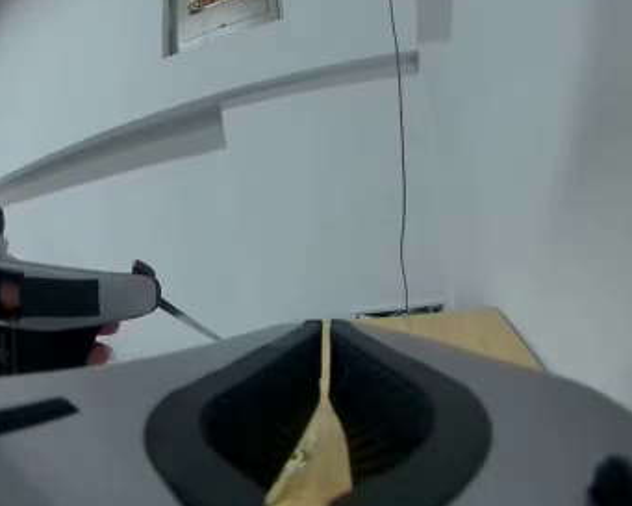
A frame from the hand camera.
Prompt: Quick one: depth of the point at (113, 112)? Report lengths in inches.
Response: 34.1 inches

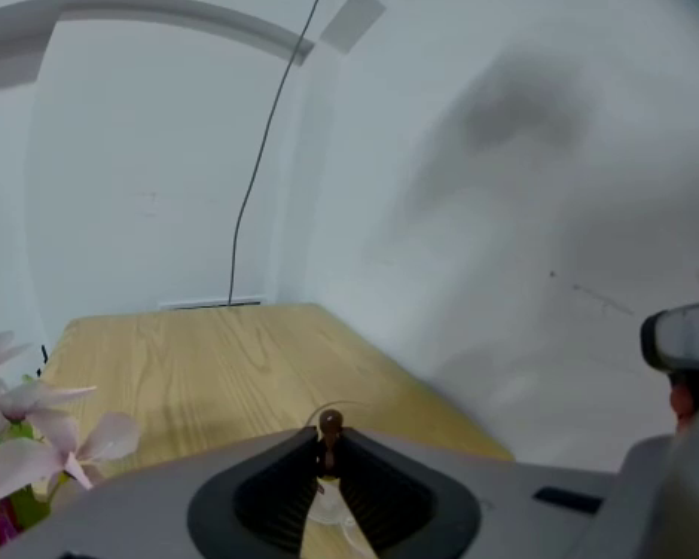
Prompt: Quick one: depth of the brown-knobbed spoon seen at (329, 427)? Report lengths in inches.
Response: 3.8 inches

